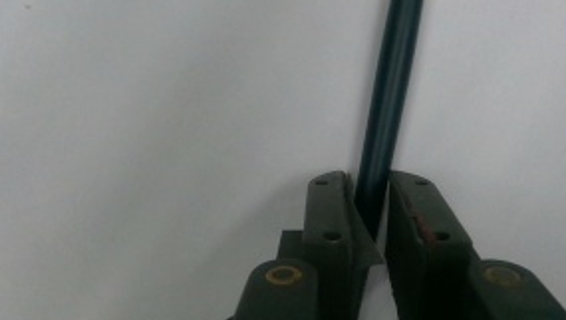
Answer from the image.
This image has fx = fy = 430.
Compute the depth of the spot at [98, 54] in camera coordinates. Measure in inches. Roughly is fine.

I'd say 4 in.

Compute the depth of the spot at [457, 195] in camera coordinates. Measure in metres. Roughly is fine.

Maybe 0.11 m.

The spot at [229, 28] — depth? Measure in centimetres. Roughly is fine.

The spot at [229, 28] sits about 11 cm away.

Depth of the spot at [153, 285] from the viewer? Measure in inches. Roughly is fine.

The camera is 4 in from the spot at [153, 285].

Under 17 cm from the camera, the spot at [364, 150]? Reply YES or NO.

YES

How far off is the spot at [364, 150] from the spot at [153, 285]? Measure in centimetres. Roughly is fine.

Looks like 6 cm.

